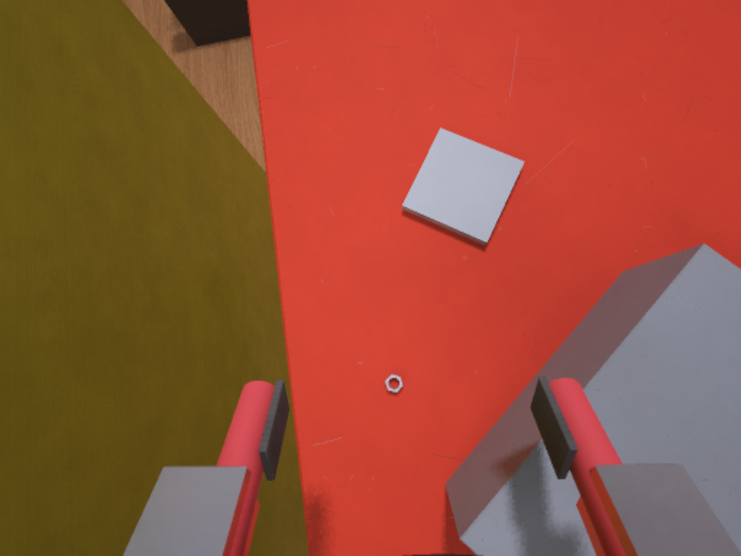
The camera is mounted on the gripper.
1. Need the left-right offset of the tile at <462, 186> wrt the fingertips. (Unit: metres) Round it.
My estimate is 0.04 metres right.
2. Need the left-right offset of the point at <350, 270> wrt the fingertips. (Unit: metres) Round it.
My estimate is 0.03 metres left.
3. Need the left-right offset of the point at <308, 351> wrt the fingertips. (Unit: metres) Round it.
My estimate is 0.05 metres left.
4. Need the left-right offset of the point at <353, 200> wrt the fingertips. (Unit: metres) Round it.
My estimate is 0.03 metres left.
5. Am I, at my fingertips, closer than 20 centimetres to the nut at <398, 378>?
yes
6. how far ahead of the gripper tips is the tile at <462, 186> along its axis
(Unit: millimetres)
It's 158 millimetres.
